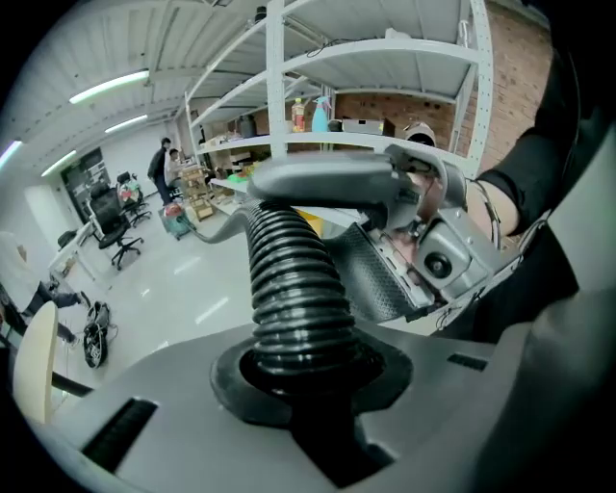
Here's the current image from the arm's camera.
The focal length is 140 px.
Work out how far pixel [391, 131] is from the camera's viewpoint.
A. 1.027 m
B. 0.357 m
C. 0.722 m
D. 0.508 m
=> D.
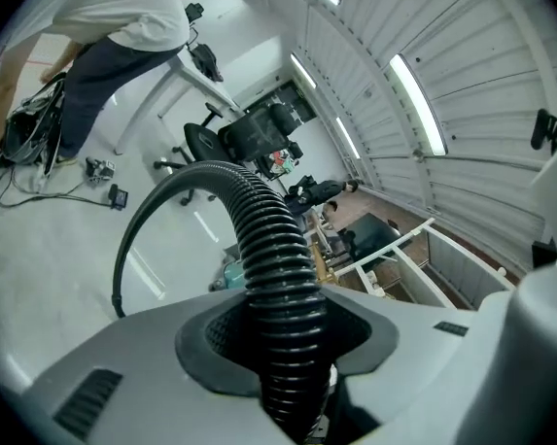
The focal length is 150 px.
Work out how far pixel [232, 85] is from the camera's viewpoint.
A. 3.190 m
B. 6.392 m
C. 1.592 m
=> A.
